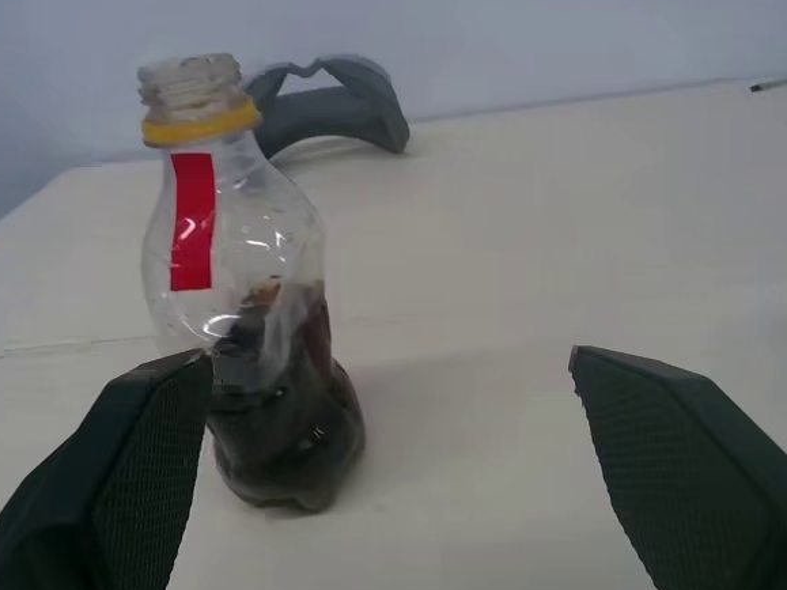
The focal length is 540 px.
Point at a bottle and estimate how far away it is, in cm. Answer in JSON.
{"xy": [233, 260], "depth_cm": 15.1}
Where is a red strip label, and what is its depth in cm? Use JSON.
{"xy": [193, 167], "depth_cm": 14.6}
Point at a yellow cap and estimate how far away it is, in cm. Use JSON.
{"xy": [241, 117], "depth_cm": 14.6}
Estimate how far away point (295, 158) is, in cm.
54.1
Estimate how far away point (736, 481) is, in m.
0.061
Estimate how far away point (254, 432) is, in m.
0.172
